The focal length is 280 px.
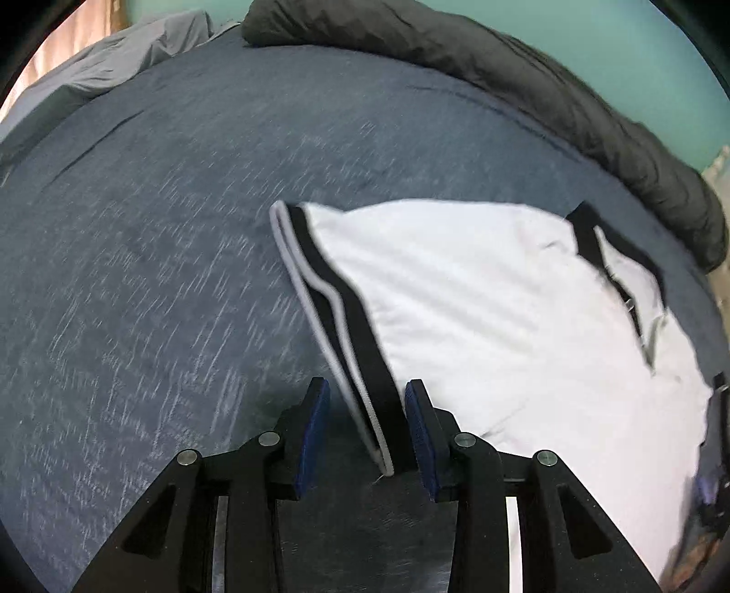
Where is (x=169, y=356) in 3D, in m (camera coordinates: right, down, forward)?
(-0.100, 0.022, 0.116)

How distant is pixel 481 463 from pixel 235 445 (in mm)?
101

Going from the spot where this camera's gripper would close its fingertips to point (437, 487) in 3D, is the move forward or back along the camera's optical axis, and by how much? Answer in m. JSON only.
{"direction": "back", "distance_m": 0.067}

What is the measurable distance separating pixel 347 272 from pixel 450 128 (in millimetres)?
282

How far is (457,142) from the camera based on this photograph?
0.907 ft

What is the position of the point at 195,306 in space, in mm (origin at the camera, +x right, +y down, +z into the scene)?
(-92, -3, 131)

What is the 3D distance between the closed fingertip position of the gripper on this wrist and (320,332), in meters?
0.034

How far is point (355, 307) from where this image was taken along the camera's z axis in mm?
142

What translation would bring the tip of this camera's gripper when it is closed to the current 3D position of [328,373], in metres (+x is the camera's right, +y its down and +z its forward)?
(-0.018, -0.006, 0.002)

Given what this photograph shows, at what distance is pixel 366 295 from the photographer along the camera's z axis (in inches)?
5.79

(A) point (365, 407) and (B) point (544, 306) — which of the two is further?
(B) point (544, 306)

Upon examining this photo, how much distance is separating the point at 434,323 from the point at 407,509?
3.84 inches

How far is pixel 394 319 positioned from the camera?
144 mm

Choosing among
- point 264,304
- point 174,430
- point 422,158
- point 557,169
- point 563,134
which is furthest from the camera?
point 563,134

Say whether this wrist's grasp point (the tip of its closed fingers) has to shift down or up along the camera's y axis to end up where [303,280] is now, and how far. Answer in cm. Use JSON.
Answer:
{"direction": "up", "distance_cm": 5.2}

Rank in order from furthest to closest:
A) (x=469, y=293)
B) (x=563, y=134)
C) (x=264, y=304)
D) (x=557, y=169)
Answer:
(x=563, y=134) > (x=557, y=169) > (x=469, y=293) > (x=264, y=304)

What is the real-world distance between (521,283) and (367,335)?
0.117 metres

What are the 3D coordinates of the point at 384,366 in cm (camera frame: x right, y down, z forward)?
(0.8, 2.5, 13.3)

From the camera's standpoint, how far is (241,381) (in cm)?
12.0

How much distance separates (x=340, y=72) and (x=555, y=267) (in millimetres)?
436

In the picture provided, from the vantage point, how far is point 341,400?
12.8cm

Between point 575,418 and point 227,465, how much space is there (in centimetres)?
20.0

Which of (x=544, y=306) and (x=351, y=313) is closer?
(x=351, y=313)

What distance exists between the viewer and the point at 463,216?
0.195 metres

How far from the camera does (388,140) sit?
245 millimetres

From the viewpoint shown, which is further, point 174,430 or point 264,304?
point 264,304

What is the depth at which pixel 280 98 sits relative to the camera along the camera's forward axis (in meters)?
0.263
